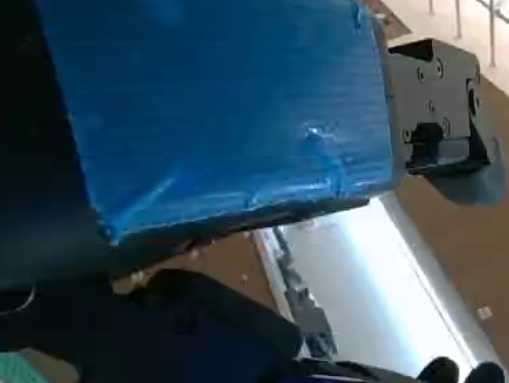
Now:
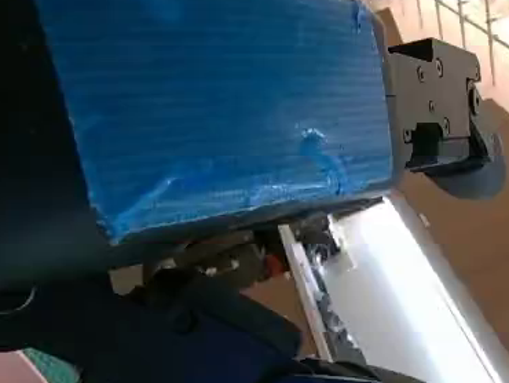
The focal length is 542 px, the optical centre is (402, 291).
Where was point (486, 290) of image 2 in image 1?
[449, 248]
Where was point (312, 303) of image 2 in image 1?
[272, 261]
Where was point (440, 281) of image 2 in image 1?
[403, 240]
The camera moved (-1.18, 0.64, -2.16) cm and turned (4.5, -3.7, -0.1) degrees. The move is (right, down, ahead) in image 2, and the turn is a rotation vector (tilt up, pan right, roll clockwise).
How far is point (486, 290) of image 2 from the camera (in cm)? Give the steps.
Match in image 1: (449, 248)
Lens distortion: small
Without the rotation = (449, 248) rotated by (-4.5, 3.7, 0.1) degrees = (484, 291)
Disparity in x = 484 − 486 = -2 px, too small to triangulate
Estimated depth ≈ 260.5 cm
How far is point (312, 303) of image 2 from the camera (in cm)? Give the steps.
Match in image 1: (272, 261)
Lens distortion: small
Without the rotation = (272, 261) rotated by (-4.5, 3.7, 0.1) degrees = (309, 304)
Disparity in x = 309 − 312 = -3 px, too small to triangulate
Estimated depth ≈ 255.8 cm
